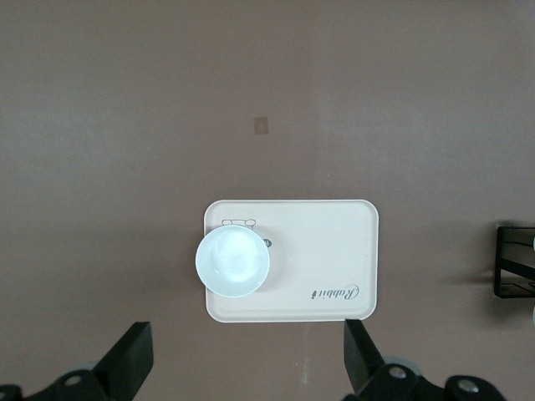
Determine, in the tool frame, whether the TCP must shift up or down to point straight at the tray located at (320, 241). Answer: The gripper should go down.
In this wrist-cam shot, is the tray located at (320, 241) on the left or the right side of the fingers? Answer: Right.
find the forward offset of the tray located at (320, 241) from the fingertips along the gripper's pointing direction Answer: 0.413 m or so.
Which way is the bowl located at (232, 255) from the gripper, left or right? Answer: Left, I think.
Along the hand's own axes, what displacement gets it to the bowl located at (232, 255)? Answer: It's 0.055 m left, 0.061 m down and 0.393 m forward.
